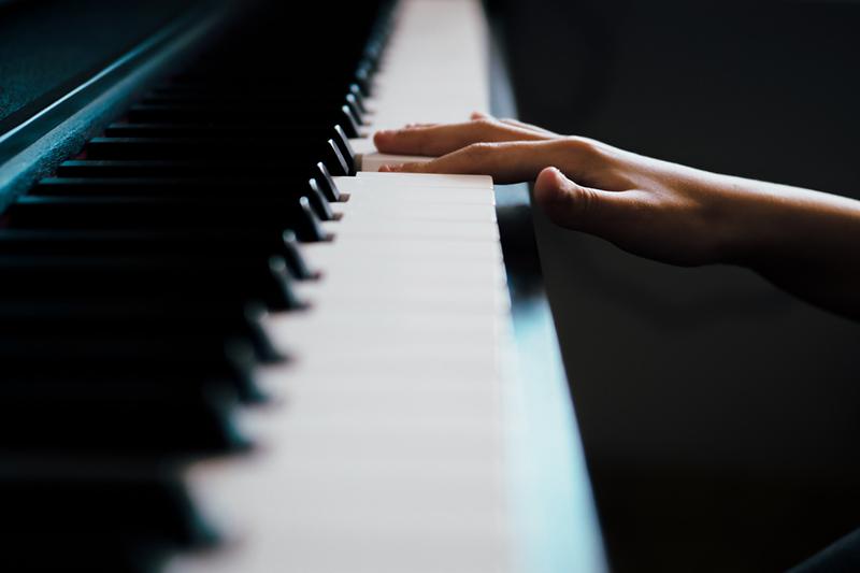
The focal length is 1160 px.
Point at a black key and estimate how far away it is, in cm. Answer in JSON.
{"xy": [166, 214], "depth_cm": 35.3}
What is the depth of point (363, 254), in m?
0.345
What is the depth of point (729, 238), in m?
0.446
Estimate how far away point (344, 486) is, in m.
0.265
